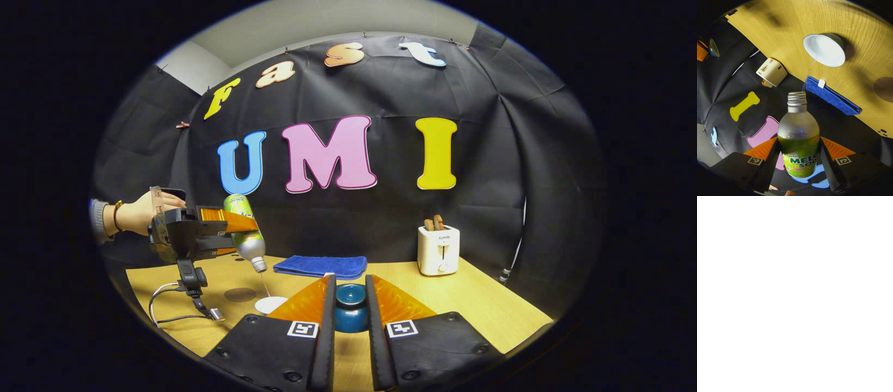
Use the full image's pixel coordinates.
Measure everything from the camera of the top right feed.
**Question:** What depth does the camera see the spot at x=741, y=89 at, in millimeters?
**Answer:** Roughly 610 mm.

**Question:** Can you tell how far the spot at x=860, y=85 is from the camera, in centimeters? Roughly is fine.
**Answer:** The spot at x=860, y=85 sits about 23 cm away.

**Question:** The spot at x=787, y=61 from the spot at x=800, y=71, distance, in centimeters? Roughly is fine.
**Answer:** They're about 10 cm apart.

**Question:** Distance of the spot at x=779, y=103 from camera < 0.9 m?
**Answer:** yep

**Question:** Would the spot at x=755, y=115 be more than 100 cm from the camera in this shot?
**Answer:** nope

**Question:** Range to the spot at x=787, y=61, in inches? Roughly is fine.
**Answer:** It's about 18 in away.

